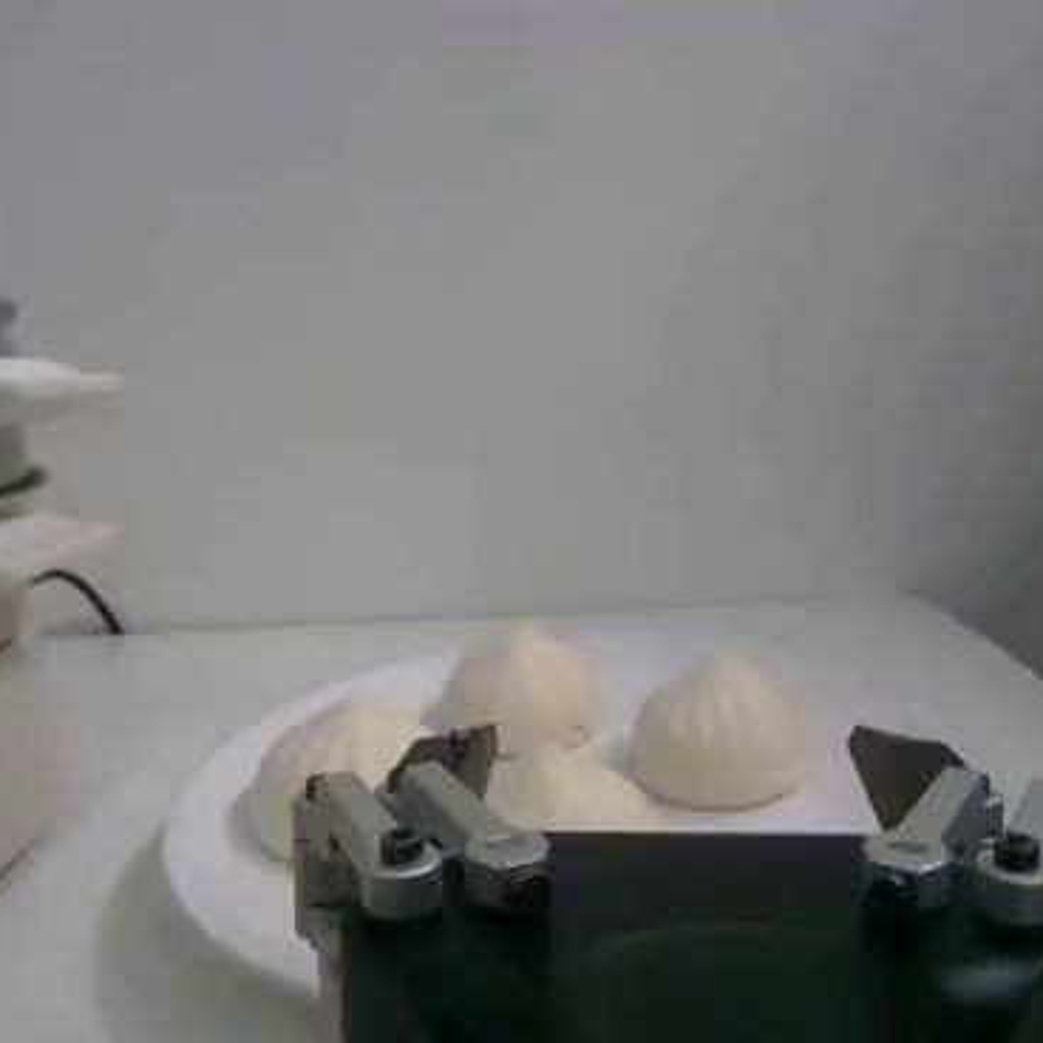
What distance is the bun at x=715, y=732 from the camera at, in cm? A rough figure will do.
38 cm
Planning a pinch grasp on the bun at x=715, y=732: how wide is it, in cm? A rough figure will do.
7 cm
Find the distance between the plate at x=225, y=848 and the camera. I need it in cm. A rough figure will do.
34 cm
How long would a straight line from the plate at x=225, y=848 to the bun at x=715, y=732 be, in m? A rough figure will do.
0.19 m
